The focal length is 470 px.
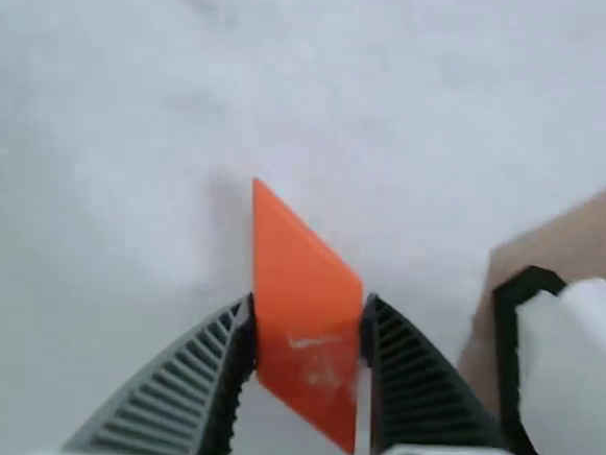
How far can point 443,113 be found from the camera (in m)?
0.113

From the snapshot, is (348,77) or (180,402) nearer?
(180,402)

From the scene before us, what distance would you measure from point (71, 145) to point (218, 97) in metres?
0.044

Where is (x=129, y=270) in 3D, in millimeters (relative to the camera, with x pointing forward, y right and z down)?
(141, -52, 13)

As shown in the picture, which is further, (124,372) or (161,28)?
(124,372)

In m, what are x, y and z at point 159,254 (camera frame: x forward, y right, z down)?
(0.138, -0.042, 0.008)

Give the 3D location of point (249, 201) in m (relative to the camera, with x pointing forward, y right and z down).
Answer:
(0.129, -0.015, -0.007)

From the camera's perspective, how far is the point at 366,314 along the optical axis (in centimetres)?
11.9

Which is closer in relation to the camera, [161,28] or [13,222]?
[161,28]

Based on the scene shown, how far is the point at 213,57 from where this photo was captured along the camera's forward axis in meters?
0.116

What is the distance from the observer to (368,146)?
0.387 ft

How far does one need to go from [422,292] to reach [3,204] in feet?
0.407

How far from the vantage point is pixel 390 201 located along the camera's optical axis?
123mm

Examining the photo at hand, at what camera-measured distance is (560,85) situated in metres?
0.109

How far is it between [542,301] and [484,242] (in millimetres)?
23

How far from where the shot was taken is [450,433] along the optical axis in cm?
8.2

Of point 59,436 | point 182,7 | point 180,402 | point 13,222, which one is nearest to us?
point 180,402

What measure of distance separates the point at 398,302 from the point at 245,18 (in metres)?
0.085

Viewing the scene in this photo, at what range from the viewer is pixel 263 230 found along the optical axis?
0.376 ft

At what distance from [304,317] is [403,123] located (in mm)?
54

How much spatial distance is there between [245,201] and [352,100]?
39 millimetres

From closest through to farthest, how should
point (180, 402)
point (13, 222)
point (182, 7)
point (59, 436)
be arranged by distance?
1. point (180, 402)
2. point (182, 7)
3. point (13, 222)
4. point (59, 436)

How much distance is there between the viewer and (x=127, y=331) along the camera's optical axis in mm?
150
